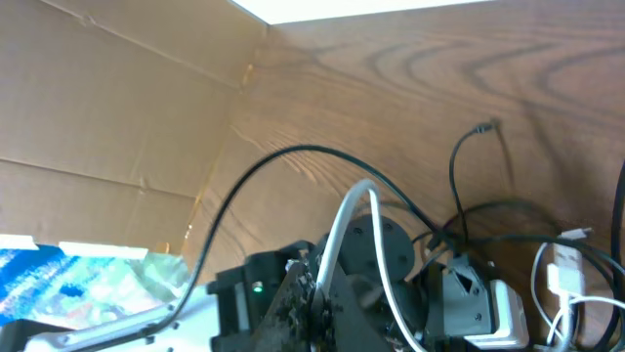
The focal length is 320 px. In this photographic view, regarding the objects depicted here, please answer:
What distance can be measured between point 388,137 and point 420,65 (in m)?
0.12

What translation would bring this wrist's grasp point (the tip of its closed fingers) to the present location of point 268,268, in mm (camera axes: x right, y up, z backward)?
(-38, -50, -193)

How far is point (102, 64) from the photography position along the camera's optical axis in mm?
800

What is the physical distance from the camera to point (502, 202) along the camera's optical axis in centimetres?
36.5

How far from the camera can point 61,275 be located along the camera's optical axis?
0.91m

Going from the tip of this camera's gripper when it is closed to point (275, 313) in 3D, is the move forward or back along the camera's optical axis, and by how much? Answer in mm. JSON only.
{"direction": "back", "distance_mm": 26}

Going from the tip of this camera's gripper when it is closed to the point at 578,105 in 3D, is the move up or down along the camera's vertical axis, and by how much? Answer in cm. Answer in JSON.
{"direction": "up", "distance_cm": 10.8}

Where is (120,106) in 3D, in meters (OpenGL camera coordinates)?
(-0.513, 0.185, -0.854)

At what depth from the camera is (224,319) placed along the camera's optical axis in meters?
0.26

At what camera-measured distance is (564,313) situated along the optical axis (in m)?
0.30

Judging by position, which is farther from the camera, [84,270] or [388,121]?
[84,270]

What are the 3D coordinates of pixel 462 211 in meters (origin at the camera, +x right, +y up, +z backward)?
(0.192, -0.047, -0.397)

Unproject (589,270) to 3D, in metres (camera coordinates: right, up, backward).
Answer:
(0.263, -0.090, -0.295)

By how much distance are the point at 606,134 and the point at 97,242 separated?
114.6 cm

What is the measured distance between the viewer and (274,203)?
2.351ft

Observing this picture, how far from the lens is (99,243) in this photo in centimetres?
94.0

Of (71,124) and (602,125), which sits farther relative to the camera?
(71,124)

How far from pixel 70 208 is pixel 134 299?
38.0cm

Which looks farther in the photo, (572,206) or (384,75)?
(384,75)

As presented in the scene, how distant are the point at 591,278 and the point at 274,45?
85.1 centimetres

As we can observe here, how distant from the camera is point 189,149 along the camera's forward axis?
991 millimetres

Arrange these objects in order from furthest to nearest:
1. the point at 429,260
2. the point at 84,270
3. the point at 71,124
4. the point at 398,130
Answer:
the point at 84,270 > the point at 71,124 > the point at 398,130 > the point at 429,260

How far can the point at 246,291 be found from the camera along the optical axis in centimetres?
27.2

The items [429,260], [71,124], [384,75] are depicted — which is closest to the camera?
[429,260]

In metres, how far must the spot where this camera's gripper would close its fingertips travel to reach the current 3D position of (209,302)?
0.21

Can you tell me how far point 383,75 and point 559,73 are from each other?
0.857 feet

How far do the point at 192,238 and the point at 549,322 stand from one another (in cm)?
94.9
